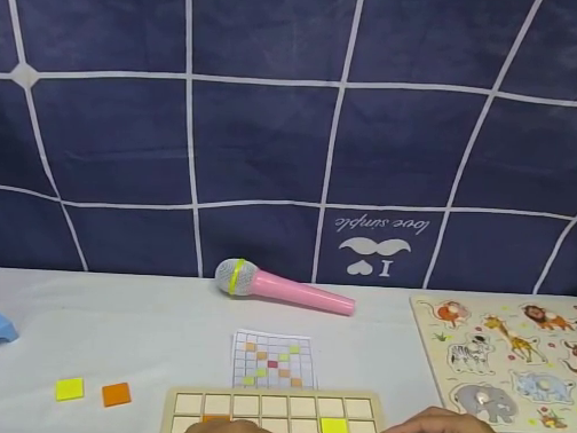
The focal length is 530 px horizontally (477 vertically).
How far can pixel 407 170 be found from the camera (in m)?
0.622

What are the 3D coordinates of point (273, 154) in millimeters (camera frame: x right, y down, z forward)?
(-17, -73, 603)

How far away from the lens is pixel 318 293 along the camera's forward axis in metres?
0.650

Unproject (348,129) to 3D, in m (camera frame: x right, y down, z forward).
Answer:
(0.064, -0.100, 0.591)

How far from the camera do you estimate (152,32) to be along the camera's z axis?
530 mm

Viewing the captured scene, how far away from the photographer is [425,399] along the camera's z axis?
1.760 feet

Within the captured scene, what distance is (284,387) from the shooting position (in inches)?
21.30

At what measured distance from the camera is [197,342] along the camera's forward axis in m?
0.579

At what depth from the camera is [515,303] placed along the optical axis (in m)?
0.694

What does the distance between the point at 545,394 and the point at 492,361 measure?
0.066m

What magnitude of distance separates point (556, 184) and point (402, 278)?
218 millimetres

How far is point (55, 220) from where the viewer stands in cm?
62.8

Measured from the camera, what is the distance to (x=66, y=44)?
516 millimetres

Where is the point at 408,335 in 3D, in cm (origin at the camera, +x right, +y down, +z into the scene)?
(14.5, 15.9, 62.0)
